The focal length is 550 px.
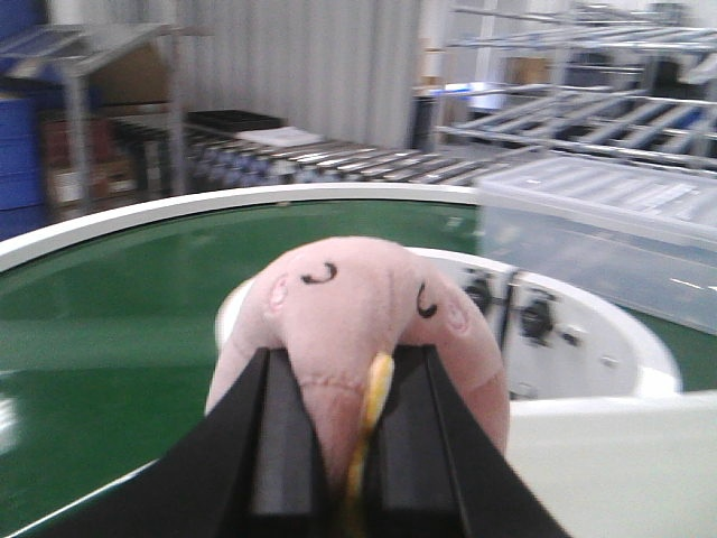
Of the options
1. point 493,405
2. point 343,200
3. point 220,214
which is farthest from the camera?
point 343,200

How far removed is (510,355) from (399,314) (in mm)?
994

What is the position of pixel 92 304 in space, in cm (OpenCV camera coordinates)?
(-43.6, 10.2, 96.7)

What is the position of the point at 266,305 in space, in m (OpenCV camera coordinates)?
(-0.017, 0.013, 0.121)

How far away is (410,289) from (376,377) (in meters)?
0.026

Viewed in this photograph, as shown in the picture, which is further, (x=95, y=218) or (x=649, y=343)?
(x=95, y=218)

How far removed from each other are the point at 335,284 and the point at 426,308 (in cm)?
2.4

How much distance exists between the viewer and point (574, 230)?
1012 mm

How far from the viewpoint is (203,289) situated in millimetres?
1029

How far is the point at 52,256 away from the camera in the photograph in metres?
1.186

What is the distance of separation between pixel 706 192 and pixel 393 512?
121.4 cm

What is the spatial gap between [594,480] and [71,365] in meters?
0.695

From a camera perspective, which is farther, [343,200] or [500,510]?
[343,200]

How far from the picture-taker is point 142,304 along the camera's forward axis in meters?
0.968

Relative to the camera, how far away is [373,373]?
0.107 metres

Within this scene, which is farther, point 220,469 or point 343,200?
point 343,200

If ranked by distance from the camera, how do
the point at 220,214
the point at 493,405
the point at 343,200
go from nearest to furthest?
the point at 493,405
the point at 220,214
the point at 343,200

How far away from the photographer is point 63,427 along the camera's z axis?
660 mm

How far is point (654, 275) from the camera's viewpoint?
3.055ft

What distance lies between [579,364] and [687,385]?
7.32 inches

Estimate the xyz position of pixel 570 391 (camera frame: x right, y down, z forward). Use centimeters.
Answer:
(38.9, 25.0, 95.1)

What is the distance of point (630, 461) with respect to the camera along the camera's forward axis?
348 millimetres

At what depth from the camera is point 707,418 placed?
13.59 inches
